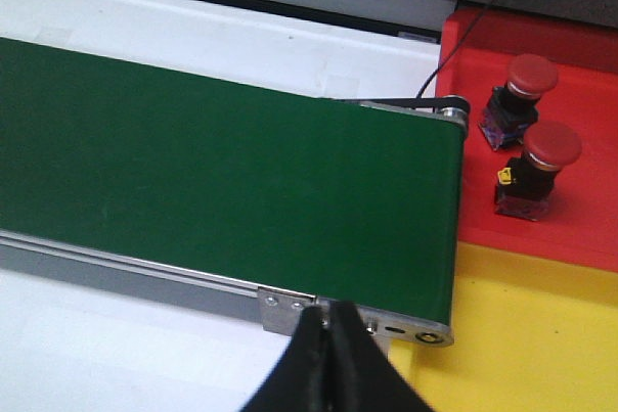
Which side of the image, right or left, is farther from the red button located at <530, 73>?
left

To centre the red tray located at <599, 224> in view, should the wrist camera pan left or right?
right

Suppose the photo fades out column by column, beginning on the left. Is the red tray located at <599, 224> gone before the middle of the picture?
no

